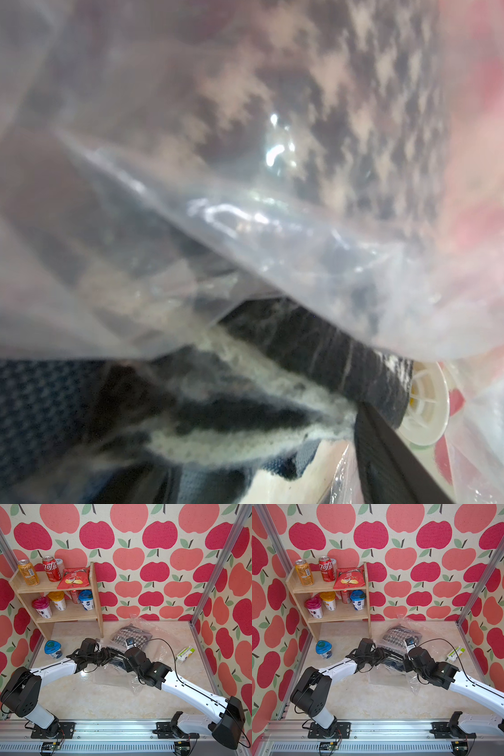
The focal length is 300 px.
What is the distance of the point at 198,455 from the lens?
0.254ft

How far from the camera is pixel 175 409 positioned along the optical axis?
77 mm

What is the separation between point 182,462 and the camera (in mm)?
76

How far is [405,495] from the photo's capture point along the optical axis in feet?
0.203

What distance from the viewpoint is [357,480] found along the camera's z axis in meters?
0.537

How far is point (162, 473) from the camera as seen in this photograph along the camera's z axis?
0.073m

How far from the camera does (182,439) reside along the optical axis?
77 mm
